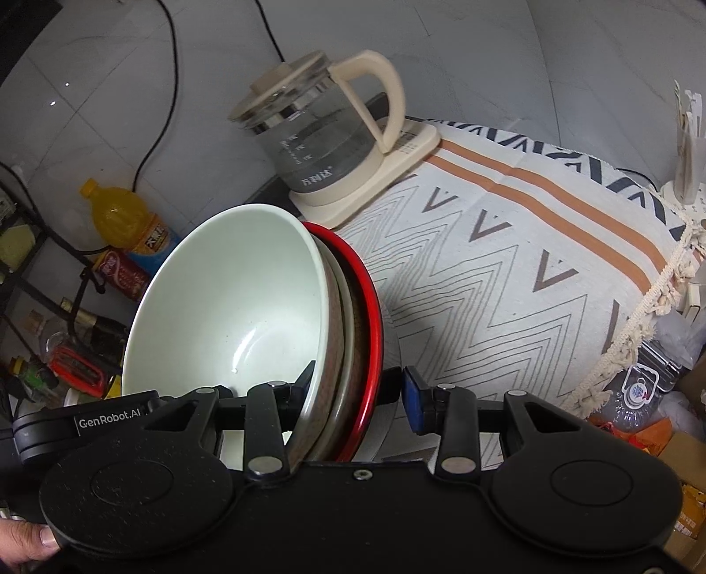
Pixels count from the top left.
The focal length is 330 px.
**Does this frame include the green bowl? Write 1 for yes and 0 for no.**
1

